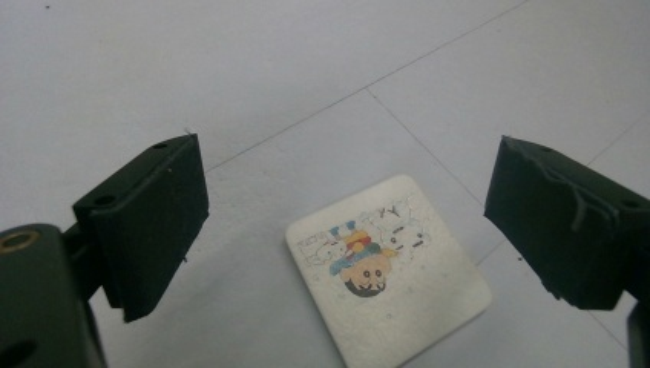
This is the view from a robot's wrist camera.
The camera sees the small white card at (388, 276) at a depth of twelve centimetres.
Point (370, 296) appears at a camera distance of twelve centimetres.
Measured from the camera, point (223, 324) is eleven centimetres away.
The photo places point (649, 177) at a depth of fifteen centimetres.
Point (433, 336) has a depth from the camera of eleven centimetres.
